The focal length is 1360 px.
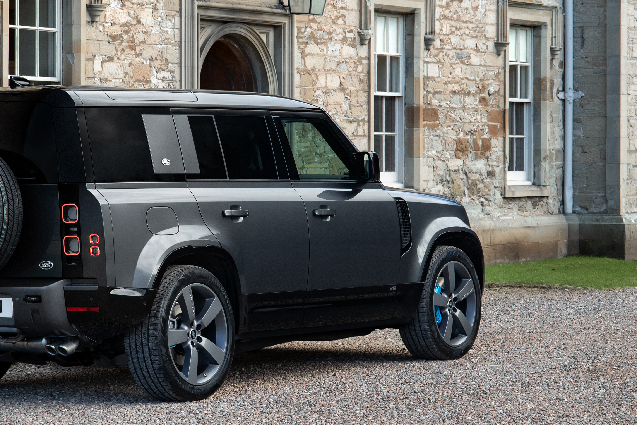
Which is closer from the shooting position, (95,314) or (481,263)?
(95,314)

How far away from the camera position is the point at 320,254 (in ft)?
28.8

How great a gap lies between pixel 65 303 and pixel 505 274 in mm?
10361

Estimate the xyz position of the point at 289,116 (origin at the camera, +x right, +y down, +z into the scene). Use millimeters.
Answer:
(-194, -638, 8997)

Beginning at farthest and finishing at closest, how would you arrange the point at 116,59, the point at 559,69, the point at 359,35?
the point at 559,69 > the point at 359,35 > the point at 116,59

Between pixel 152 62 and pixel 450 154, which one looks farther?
pixel 450 154

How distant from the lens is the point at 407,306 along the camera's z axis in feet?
30.8

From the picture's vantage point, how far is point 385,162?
1759 cm

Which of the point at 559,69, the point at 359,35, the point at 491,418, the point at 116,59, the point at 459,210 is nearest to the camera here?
the point at 491,418

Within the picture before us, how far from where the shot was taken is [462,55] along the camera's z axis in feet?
61.0

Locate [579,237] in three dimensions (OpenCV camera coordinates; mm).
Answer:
(3895, 373, 20452)

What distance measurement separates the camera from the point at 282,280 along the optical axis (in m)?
8.53

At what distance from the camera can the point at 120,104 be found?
7857mm

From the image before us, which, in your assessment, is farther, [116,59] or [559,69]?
[559,69]

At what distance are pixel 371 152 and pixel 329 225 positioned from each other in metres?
1.15

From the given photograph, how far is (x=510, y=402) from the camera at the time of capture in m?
7.96

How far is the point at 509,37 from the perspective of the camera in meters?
19.5

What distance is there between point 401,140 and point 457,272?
26.7 ft

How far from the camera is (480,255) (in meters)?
10.1

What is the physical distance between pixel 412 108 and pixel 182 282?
10372mm

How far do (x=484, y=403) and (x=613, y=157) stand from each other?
1297 centimetres

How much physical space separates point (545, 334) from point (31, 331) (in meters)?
5.18

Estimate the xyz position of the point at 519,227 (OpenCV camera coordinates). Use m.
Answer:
(2.84, 0.21, 19.32)
